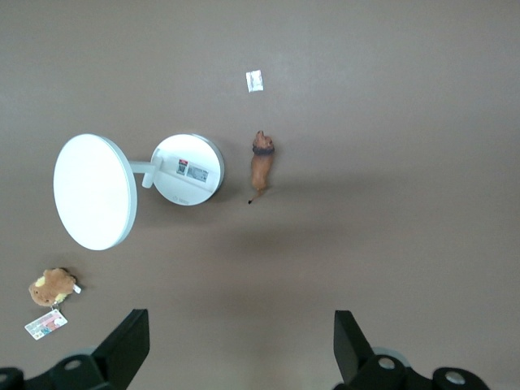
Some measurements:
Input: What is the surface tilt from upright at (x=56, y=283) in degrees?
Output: Around 59°
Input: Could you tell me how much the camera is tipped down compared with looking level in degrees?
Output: Around 76°
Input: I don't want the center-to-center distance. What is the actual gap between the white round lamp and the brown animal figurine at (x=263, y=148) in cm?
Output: Around 4.8cm
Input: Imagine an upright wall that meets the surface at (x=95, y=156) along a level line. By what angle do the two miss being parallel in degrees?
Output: Around 68°
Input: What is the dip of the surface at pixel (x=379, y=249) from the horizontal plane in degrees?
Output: Around 0°
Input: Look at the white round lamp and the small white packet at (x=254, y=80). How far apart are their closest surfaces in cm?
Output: Around 10.1cm
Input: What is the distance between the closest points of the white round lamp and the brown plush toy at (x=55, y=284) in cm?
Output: Around 25.2cm
